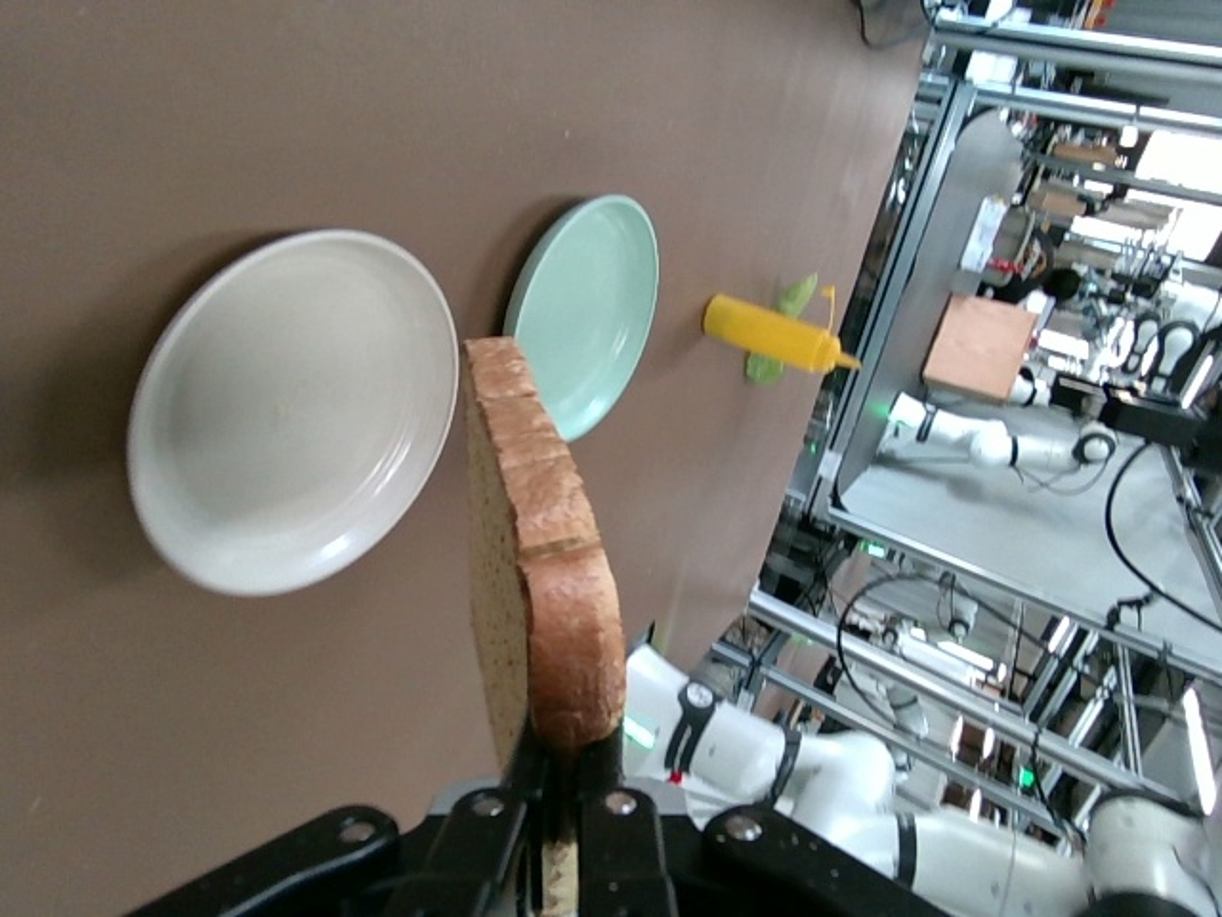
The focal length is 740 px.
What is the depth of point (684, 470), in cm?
99.2
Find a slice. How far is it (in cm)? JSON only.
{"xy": [547, 574], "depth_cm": 13.7}
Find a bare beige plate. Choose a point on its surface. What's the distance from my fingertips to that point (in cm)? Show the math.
Where the fingertips would meet: pixel (571, 746), depth ≈ 16.4 cm
Bare beige plate: pixel (287, 409), depth ≈ 39.0 cm
Forward = object depth - fingertip depth = 39.0 - 16.4 = 22.6 cm
Right of the fingertips ≈ -16.5 cm
Down from the fingertips ≈ -9.2 cm
Total distance = sqrt(forward^2 + right^2 + down^2) = sqrt(22.6^2 + (-16.5)^2 + (-9.2)^2) = 29.5 cm
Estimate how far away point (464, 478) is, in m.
0.564
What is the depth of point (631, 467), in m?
0.830
